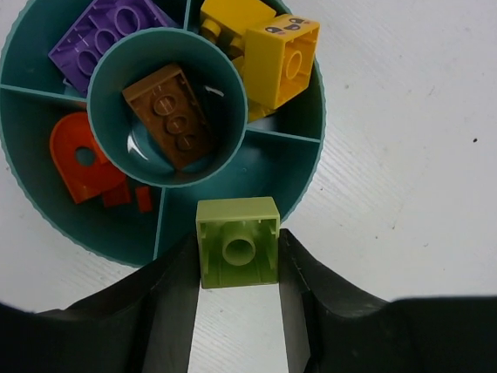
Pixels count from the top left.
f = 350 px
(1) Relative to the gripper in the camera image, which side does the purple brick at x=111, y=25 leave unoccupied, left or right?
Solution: Right
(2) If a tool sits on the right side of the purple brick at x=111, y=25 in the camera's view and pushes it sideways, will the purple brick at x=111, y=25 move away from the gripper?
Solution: Yes
